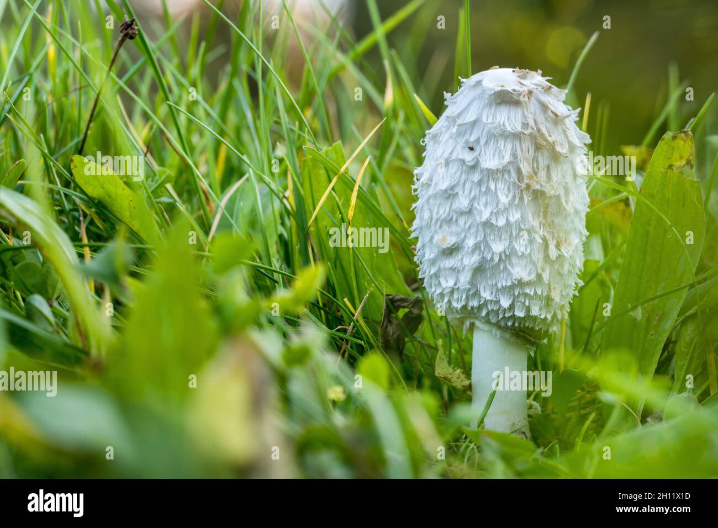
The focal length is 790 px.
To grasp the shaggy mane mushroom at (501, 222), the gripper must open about 56 mm.
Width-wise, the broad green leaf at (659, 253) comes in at 25 mm.
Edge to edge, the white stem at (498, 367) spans 19 mm.
